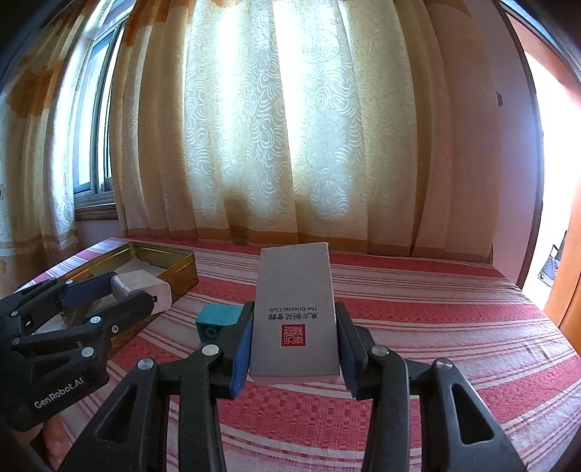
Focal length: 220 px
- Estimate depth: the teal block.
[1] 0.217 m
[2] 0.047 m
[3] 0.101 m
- 1
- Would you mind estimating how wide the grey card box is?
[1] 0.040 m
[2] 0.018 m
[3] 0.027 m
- 1
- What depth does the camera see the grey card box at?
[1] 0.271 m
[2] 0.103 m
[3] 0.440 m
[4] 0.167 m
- 2
